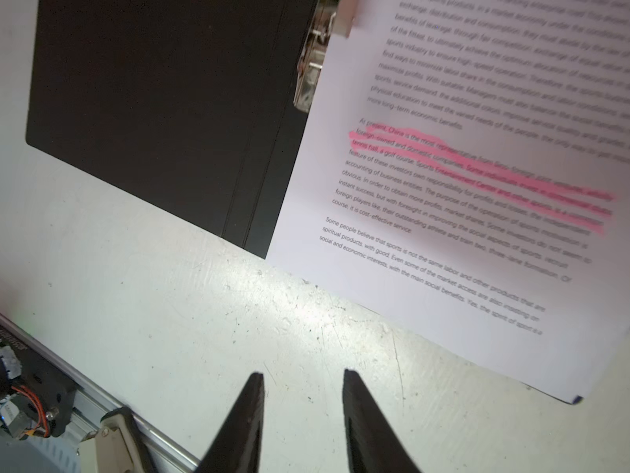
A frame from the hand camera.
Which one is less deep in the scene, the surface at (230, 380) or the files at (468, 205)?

files at (468, 205)

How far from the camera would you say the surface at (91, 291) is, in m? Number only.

0.250

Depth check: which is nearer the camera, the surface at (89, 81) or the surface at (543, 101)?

surface at (543, 101)

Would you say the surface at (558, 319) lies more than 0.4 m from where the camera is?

No.

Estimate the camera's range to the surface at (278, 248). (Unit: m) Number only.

0.199

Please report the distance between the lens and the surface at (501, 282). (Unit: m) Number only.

0.169

